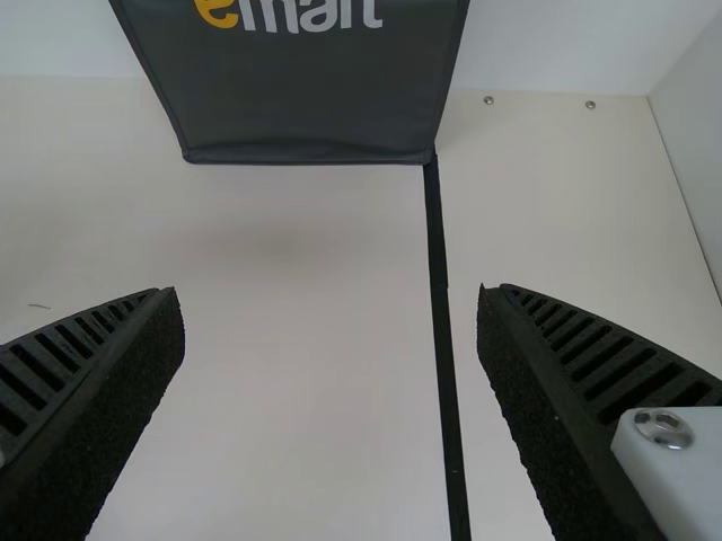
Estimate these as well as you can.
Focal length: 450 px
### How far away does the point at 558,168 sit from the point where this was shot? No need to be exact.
approx. 21 inches

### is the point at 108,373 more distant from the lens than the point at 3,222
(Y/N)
N

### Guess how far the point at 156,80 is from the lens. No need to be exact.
approx. 17 inches

